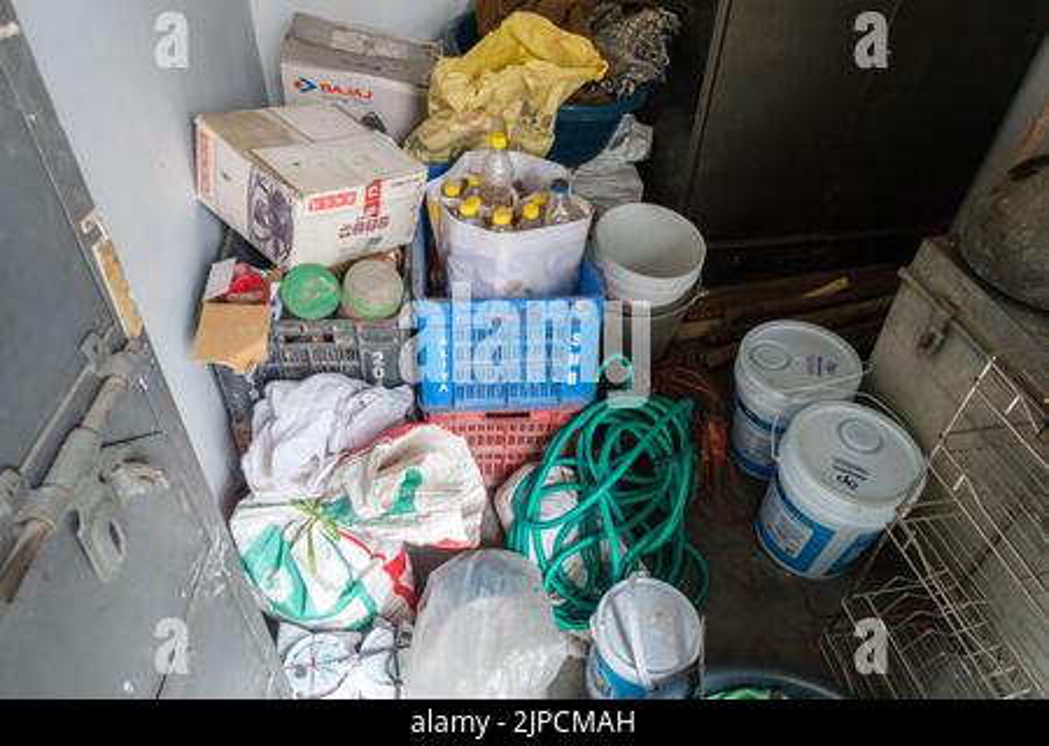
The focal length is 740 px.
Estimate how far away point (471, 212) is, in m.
1.616
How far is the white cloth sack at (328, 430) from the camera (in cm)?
156.2
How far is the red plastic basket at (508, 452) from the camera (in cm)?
182.0
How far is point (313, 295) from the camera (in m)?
1.529
